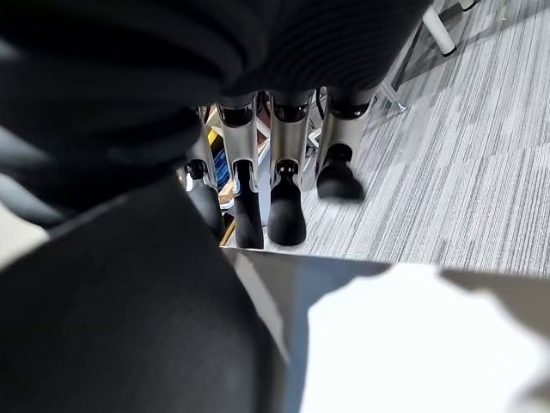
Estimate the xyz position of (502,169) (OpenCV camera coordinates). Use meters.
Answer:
(0.612, -0.122, 0.673)

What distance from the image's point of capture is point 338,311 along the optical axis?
5.7cm

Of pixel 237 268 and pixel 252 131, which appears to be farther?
pixel 252 131

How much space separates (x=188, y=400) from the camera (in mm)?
65

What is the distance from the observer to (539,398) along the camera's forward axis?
34mm

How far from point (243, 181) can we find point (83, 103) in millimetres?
102

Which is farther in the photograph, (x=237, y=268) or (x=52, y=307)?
(x=237, y=268)

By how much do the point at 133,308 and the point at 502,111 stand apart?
43.98 inches

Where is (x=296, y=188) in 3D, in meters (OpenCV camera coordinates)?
(0.014, -0.015, 0.132)

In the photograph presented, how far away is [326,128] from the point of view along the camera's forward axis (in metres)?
0.109

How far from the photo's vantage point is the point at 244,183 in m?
0.142

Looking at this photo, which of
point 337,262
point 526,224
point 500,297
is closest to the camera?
point 500,297

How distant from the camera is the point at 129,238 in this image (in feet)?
0.167

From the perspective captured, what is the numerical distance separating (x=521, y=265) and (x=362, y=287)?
66.3 centimetres

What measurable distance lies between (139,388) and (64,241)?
3.8cm

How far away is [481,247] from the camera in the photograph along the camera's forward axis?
1.937ft

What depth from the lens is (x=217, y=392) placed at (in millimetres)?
67

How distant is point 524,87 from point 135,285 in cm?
116.9

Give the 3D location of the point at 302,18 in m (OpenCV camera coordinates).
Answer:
(0.006, -0.035, 0.046)

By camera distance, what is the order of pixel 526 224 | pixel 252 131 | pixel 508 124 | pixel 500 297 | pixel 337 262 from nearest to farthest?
pixel 500 297 → pixel 337 262 → pixel 252 131 → pixel 526 224 → pixel 508 124

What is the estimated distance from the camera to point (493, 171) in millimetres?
690

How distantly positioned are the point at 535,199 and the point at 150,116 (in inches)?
31.32
